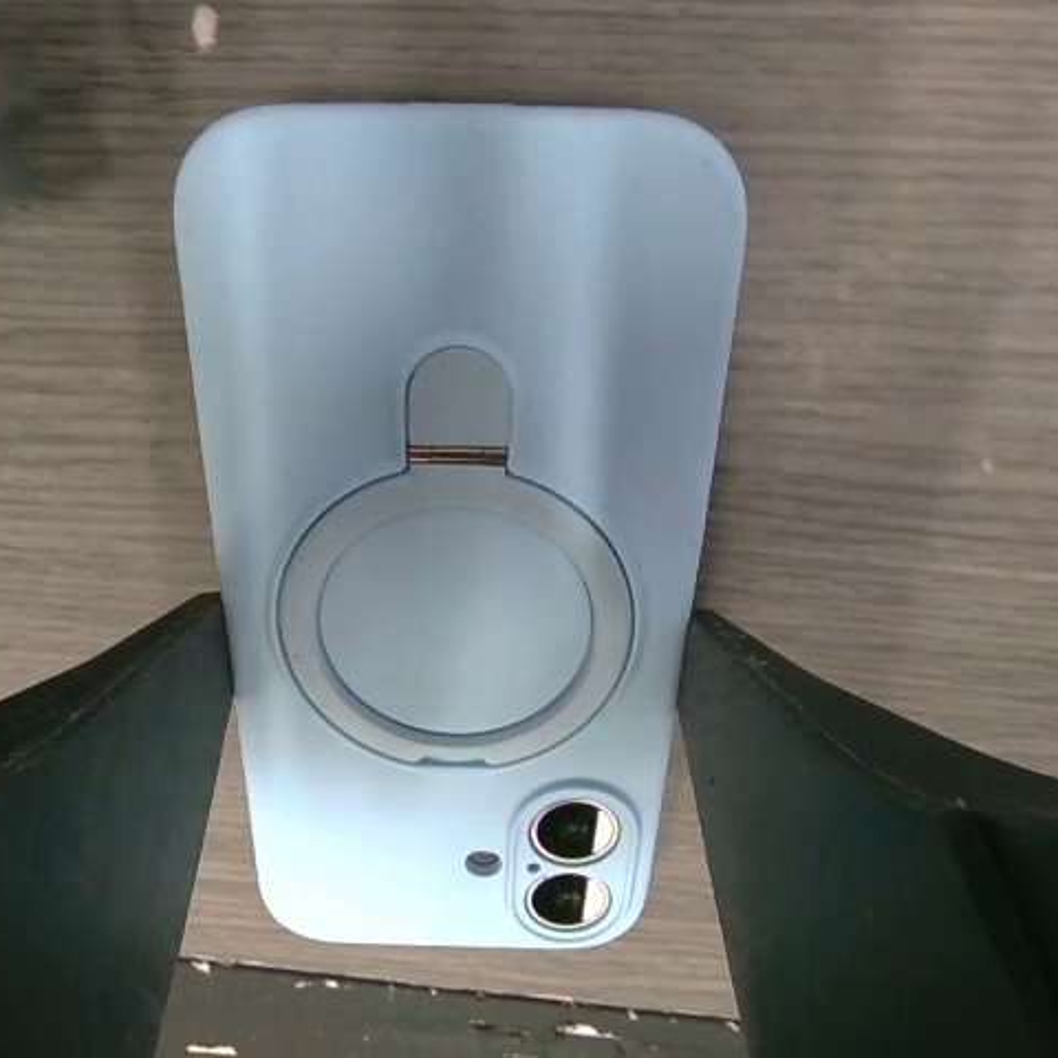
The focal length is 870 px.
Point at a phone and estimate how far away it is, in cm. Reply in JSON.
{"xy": [459, 314], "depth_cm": 11.6}
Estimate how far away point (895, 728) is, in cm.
9.1
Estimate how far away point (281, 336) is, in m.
0.118
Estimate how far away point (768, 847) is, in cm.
10.2
